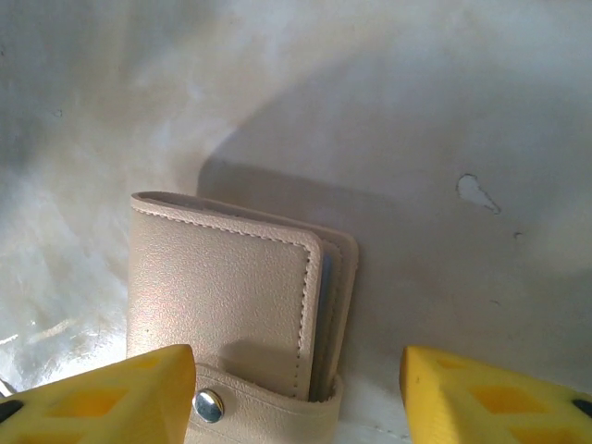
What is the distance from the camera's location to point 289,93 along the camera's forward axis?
10.9cm

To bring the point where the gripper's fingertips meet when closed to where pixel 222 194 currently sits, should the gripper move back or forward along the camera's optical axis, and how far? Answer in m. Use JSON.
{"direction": "forward", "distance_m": 0.033}

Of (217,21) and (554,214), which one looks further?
(217,21)

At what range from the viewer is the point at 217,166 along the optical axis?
0.126 m

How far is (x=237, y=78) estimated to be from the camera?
11.8 centimetres

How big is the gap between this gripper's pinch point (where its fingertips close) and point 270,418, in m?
0.016

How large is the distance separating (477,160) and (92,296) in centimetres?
17.0

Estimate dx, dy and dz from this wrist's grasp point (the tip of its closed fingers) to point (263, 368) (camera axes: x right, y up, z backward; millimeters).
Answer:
(-9, -3, -3)

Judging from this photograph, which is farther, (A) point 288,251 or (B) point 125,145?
(B) point 125,145

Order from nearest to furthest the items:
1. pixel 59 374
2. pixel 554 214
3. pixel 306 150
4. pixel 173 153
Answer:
pixel 554 214 → pixel 306 150 → pixel 173 153 → pixel 59 374

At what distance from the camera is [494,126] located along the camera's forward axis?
8.4 cm

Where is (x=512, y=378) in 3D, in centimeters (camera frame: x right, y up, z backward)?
(4.3, -3.0, -7.1)

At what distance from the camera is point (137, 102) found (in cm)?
14.2

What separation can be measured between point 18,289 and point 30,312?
0.052ft

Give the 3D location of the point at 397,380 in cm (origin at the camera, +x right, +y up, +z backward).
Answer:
(2.9, -4.4, -10.3)

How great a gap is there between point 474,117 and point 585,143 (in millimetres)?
23

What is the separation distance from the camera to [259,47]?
113 millimetres

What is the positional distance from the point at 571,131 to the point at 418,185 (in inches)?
1.33

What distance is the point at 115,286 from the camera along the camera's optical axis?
16.1 cm

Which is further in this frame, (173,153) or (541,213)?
(173,153)

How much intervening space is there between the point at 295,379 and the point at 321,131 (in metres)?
0.069

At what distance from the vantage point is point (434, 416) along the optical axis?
7.3 cm

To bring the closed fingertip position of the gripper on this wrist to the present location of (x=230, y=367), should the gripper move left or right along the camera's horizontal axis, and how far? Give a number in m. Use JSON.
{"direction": "left", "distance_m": 0.019}

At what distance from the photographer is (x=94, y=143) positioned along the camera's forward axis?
158 millimetres

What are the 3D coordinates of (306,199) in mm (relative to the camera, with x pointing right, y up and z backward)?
(3, 8, -111)

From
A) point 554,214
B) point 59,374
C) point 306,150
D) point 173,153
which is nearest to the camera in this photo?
point 554,214

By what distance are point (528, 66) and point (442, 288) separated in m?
0.055
